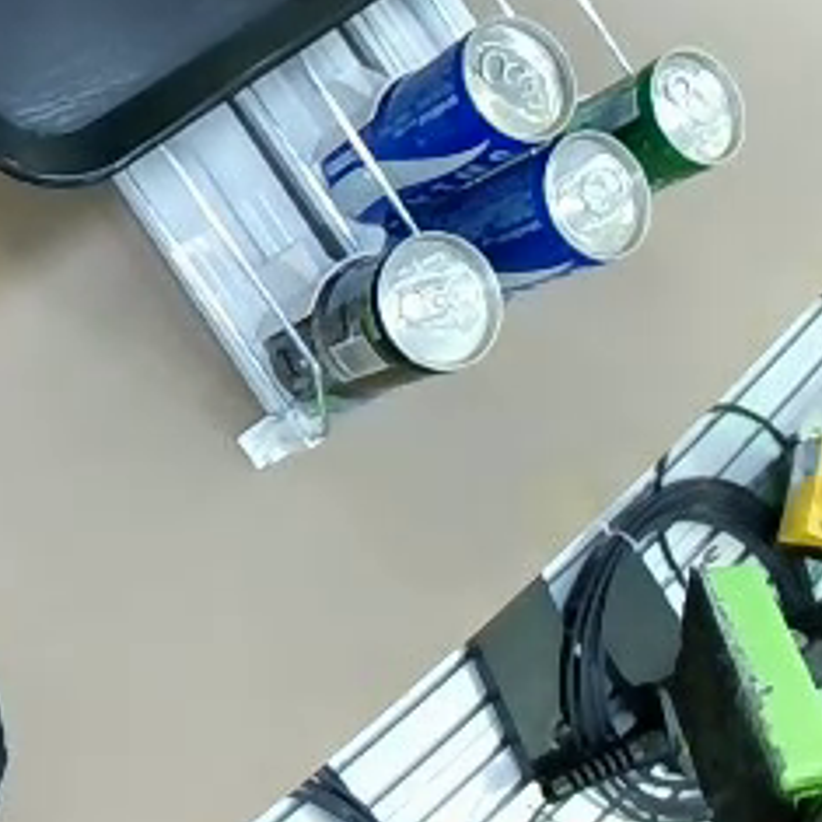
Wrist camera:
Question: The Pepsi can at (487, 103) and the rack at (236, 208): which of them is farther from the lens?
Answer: rack

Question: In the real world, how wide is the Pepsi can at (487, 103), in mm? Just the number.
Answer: 50

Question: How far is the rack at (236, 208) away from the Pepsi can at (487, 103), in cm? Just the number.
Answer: 14

